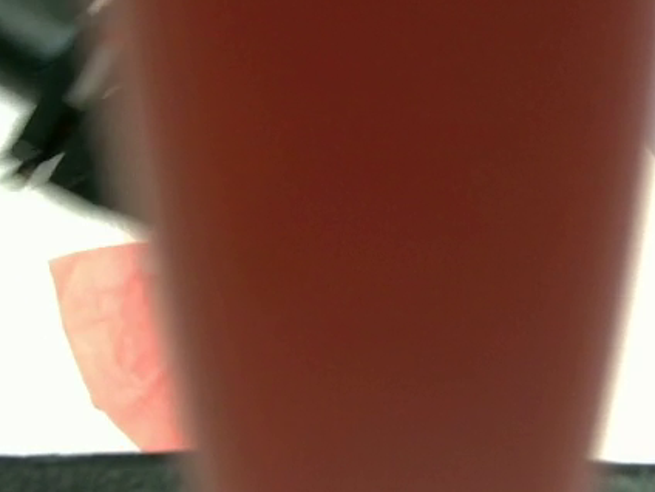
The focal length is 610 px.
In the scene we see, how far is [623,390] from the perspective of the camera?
53.0 centimetres

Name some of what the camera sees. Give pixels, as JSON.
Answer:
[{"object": "hanger", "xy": [402, 186]}]

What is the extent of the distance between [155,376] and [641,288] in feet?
1.497

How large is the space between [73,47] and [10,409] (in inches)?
10.45

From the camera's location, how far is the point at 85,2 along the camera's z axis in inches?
10.00

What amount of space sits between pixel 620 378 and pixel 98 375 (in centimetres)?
44.0

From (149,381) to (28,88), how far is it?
233 mm

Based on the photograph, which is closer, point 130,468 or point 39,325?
point 130,468

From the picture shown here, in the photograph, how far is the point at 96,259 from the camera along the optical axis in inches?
17.34

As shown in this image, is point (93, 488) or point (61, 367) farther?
point (61, 367)

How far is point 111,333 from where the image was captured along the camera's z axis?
1.402 feet

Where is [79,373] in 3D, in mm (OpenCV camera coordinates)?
(-167, 86, 424)

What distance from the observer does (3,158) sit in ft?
0.849

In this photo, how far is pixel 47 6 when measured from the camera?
0.248 metres

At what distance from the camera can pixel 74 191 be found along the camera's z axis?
281 millimetres

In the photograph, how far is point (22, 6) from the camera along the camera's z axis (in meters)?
0.245

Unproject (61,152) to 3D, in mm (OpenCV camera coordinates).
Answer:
(-112, -39, 267)
